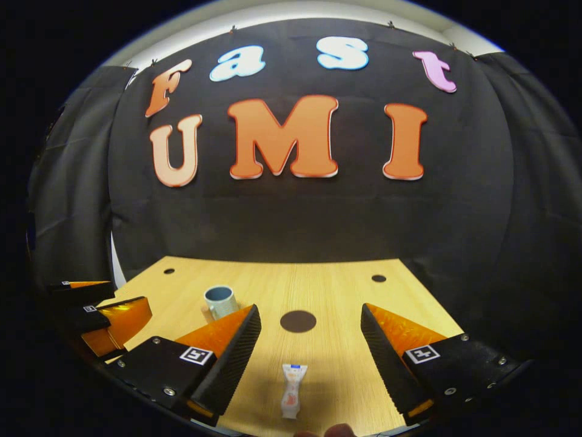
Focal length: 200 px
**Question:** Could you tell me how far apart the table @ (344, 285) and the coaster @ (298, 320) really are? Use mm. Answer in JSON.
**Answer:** {"result_mm": 202}

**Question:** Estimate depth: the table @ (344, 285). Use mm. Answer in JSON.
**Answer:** {"result_mm": 534}

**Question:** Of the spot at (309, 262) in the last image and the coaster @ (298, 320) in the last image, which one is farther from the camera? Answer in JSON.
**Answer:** {"result": "spot at (309, 262) in the last image"}

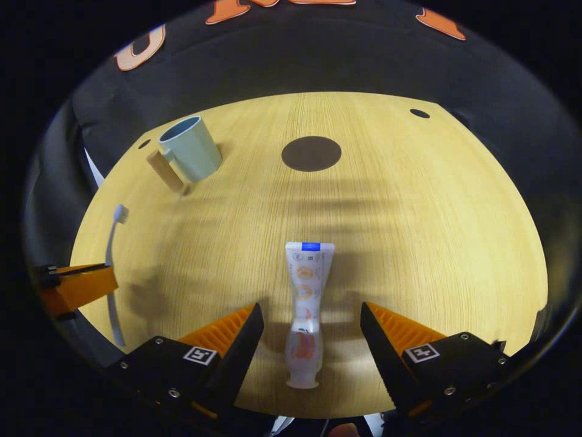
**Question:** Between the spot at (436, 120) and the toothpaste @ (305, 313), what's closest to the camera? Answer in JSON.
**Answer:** {"result": "toothpaste @ (305, 313)"}

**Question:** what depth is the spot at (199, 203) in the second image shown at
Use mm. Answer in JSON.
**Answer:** {"result_mm": 242}

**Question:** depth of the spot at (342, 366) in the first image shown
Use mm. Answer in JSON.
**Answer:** {"result_mm": 247}

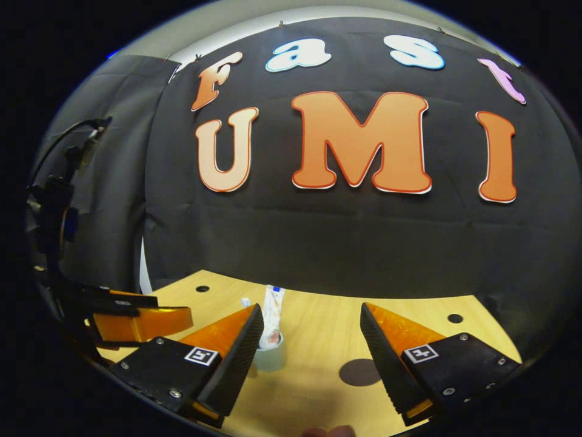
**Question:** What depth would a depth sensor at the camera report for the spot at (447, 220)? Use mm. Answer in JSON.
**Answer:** {"result_mm": 387}

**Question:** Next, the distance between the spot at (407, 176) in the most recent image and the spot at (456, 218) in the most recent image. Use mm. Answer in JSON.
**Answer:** {"result_mm": 193}

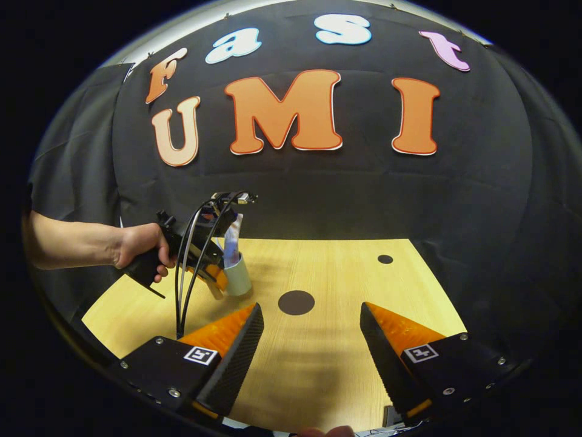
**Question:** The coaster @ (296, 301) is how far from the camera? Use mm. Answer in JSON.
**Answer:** {"result_mm": 407}

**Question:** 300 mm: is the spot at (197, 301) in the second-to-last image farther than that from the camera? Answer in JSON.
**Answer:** {"result": true}

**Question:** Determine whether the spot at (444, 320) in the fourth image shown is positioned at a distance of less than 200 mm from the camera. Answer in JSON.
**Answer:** {"result": false}

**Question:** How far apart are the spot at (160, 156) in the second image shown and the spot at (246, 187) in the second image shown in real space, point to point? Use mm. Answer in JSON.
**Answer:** {"result_mm": 125}

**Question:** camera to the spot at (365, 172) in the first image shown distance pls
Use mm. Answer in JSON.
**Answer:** {"result_mm": 568}

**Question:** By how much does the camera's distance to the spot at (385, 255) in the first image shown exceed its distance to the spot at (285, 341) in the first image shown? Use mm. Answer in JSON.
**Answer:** {"result_mm": 321}

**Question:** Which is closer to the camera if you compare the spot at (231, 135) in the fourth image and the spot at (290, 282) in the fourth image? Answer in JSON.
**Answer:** {"result": "spot at (290, 282) in the fourth image"}

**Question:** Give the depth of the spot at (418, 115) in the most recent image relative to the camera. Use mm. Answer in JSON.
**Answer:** {"result_mm": 433}

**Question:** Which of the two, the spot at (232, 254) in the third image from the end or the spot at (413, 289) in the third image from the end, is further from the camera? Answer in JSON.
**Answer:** {"result": "spot at (232, 254) in the third image from the end"}

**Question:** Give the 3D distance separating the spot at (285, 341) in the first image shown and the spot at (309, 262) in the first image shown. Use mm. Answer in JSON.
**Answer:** {"result_mm": 381}

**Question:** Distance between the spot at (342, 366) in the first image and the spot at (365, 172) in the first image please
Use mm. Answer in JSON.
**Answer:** {"result_mm": 590}

